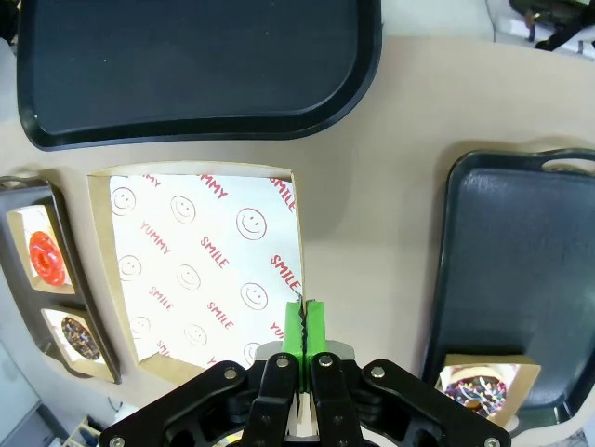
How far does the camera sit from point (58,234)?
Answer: About 39.2 centimeters
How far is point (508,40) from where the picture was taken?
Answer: About 23.0 centimeters
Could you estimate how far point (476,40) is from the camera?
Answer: About 23.7 centimeters
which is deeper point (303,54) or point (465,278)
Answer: Point (465,278)
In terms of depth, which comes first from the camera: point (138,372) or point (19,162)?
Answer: Point (19,162)
